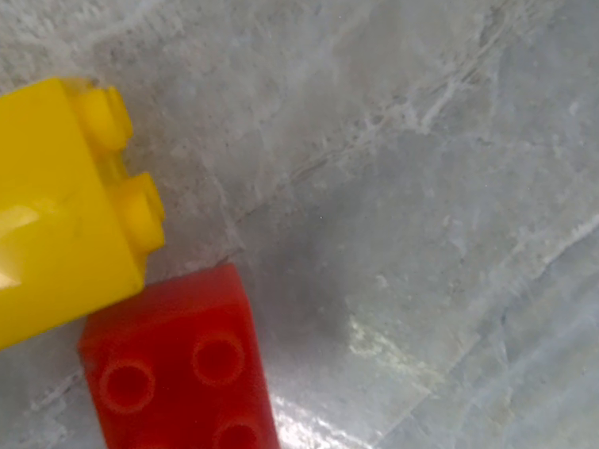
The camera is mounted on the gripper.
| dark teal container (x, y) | Not in the image. |
